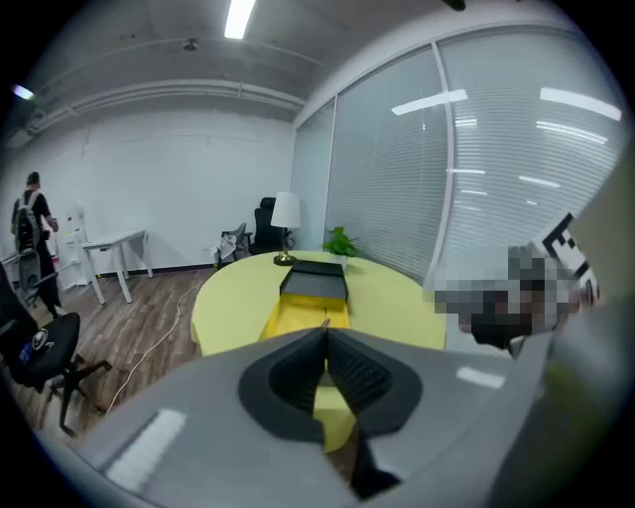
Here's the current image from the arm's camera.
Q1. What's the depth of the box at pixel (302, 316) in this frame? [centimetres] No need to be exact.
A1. approx. 42 centimetres

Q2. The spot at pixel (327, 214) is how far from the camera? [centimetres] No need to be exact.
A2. approx. 153 centimetres

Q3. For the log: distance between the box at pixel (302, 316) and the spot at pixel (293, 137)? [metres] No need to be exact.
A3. approx. 2.98 metres

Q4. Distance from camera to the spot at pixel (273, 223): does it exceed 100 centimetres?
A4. no

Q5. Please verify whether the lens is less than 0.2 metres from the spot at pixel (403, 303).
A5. no

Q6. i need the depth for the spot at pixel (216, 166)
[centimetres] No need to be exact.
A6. approx. 187 centimetres

